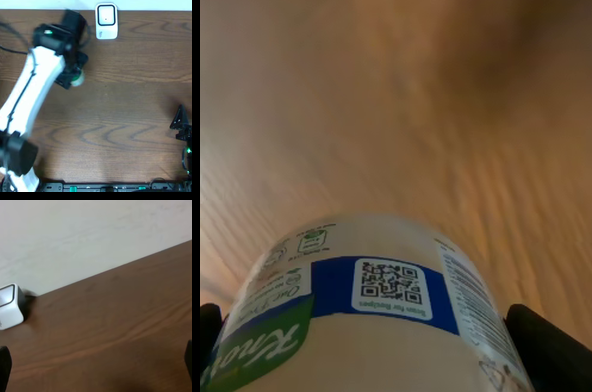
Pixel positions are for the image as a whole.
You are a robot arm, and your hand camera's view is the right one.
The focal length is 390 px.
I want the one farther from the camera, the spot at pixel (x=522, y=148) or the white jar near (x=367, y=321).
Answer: the spot at pixel (x=522, y=148)
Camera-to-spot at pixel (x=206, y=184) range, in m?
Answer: ~0.254 m
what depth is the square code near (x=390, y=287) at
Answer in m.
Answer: ~0.071 m
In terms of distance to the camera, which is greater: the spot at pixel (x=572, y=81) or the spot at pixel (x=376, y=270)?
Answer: the spot at pixel (x=572, y=81)
